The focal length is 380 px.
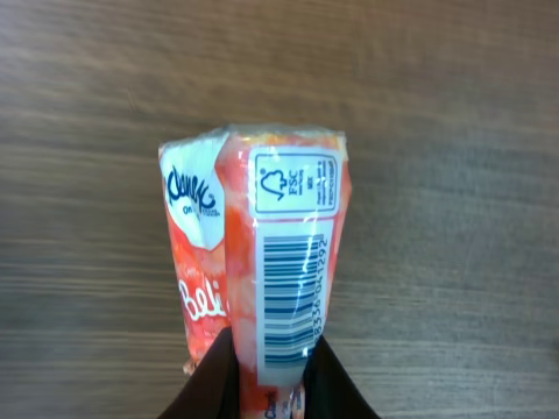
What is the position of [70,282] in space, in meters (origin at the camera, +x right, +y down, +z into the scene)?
(-0.072, 0.025, 0.129)

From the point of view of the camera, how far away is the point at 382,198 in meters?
0.141

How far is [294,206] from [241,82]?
7.0cm

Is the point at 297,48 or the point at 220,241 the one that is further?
the point at 297,48

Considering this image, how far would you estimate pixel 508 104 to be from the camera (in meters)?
0.140

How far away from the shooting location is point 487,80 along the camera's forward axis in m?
0.137

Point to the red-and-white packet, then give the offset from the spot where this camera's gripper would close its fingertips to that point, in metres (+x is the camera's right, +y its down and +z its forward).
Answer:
[267, 268], offset (-0.001, -0.024, -0.025)

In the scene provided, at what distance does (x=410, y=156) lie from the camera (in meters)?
0.139

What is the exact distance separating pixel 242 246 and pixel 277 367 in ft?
0.089

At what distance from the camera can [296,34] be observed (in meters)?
0.122

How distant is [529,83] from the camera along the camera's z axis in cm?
14.0

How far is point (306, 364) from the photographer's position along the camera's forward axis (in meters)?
0.078

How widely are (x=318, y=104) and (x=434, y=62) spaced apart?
44 mm

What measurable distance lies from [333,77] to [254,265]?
0.082m

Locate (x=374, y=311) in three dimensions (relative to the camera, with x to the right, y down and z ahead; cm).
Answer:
(3.8, 4.1, 15.2)

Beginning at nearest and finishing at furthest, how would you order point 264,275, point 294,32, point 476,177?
point 264,275 < point 294,32 < point 476,177

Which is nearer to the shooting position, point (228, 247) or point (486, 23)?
point (228, 247)

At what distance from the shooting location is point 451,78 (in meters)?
0.134
